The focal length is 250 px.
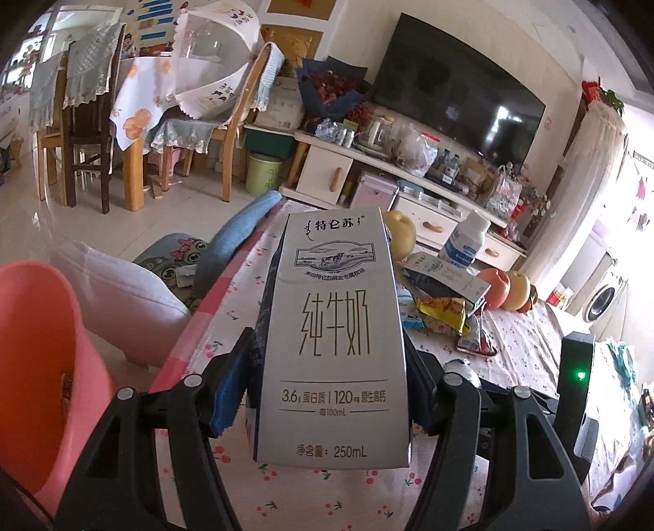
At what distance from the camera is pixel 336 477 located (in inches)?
5.21

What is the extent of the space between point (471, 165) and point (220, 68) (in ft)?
5.27

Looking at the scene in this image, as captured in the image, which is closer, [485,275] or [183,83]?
[485,275]

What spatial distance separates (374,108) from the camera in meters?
1.28

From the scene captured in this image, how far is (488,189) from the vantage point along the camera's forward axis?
1.32m

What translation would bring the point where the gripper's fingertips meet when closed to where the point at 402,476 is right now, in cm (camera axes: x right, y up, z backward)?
(6.4, -13.2, -1.0)

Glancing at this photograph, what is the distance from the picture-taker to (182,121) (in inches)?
37.61

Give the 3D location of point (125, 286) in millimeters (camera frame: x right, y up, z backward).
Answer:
(-195, -20, -191)

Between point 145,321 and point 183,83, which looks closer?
point 145,321

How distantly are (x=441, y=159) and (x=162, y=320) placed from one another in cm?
168.3

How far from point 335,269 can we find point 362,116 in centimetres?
146.1

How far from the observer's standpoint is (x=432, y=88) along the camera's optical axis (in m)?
1.13

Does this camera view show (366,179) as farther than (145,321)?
Yes

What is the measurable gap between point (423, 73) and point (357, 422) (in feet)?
5.54

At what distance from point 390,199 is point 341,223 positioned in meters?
1.27

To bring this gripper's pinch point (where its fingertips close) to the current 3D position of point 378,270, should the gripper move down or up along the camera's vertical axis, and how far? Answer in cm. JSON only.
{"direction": "up", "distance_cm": 3.3}

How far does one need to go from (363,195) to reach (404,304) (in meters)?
1.12

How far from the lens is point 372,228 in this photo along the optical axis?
127 mm

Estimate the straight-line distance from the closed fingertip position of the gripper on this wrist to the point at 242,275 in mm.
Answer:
165

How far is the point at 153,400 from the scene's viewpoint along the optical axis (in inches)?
2.49

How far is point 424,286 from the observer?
339 millimetres

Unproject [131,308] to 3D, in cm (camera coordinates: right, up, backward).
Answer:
(-18.9, -4.1, -19.2)

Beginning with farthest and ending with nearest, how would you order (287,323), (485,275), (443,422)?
(485,275) > (287,323) > (443,422)

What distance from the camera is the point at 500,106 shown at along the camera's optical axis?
1.09m

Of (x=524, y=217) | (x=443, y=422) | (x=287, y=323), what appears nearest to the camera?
(x=443, y=422)

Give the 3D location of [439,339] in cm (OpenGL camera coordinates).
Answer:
(14.6, -9.2, -28.3)

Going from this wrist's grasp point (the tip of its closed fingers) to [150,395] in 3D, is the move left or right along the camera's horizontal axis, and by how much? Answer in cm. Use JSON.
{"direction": "left", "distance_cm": 6.1}
